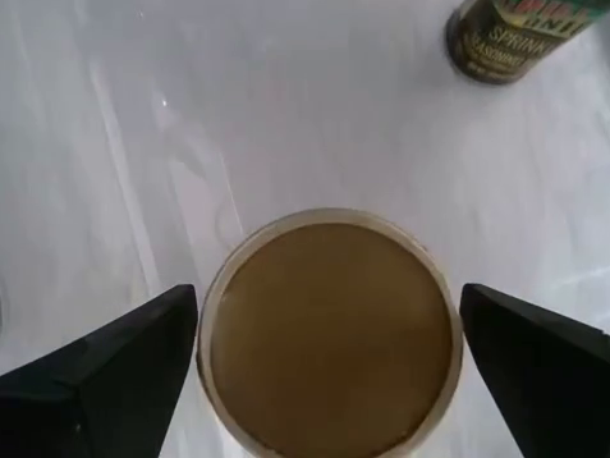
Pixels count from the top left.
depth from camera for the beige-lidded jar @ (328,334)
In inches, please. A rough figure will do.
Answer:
The beige-lidded jar @ (328,334) sits about 4 inches away.
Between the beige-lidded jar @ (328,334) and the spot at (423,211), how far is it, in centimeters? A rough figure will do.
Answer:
Close to 13 centimeters.
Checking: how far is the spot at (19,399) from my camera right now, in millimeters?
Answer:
Estimated at 46 millimeters.
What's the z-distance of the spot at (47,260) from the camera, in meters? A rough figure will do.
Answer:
Looks like 0.20 meters.
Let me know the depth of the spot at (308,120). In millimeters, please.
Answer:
Looks like 216 millimeters.
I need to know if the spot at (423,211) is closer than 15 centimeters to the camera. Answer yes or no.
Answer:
no
